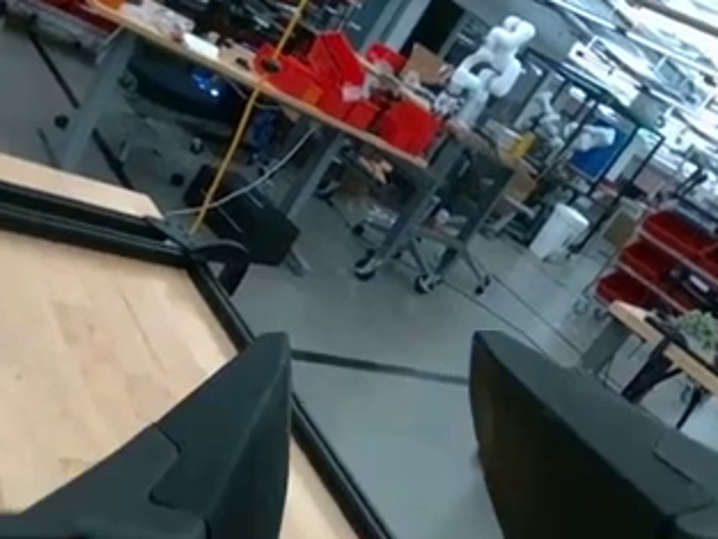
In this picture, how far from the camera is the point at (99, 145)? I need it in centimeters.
344.7
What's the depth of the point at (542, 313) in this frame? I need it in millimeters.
4916
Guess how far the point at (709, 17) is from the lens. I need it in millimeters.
5069
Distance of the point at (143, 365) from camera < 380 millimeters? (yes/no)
no
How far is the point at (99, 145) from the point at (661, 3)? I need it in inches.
157.1
